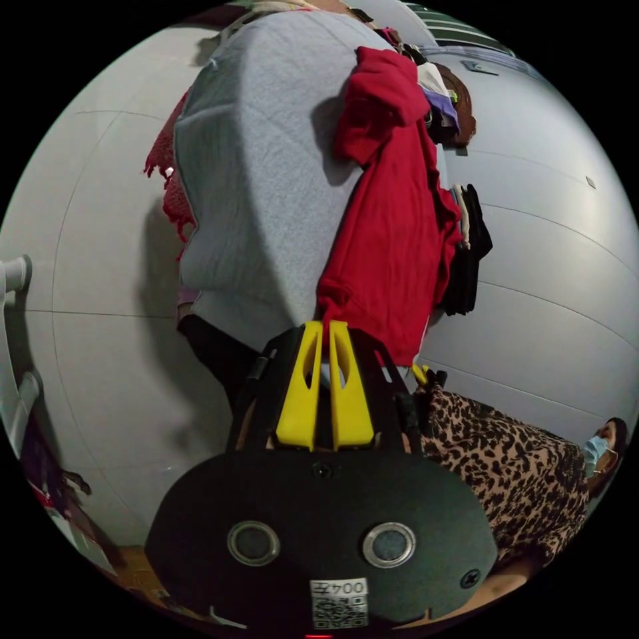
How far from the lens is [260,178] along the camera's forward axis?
11.2 centimetres

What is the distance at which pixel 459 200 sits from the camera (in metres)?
0.671

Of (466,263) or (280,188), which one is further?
(466,263)

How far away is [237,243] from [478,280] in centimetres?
142.8

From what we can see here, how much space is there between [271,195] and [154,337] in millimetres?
986

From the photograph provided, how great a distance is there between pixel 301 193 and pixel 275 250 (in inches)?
2.41

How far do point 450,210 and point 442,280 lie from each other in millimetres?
297

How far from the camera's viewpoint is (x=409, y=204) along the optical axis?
0.301 meters

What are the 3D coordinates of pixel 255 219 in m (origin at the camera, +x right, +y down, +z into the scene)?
(-0.052, -0.083, 0.125)

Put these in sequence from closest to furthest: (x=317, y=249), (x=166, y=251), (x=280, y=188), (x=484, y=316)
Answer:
1. (x=280, y=188)
2. (x=317, y=249)
3. (x=166, y=251)
4. (x=484, y=316)

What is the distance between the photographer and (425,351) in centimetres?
127.9

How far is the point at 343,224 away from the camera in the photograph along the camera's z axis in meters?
0.198

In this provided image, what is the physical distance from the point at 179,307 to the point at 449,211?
1.169 m

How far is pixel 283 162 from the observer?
0.118 meters

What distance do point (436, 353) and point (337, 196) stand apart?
137.2 cm

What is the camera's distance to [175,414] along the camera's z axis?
32.02 inches

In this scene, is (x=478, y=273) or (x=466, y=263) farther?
(x=478, y=273)

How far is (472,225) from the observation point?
2.231ft

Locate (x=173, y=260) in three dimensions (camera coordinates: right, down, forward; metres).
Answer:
(-0.713, -0.319, 0.691)

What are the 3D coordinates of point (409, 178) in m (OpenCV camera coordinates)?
(0.175, -0.304, 0.288)

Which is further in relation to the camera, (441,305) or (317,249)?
(441,305)

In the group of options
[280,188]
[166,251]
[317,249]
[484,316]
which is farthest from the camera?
[484,316]

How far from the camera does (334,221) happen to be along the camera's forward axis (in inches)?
7.38
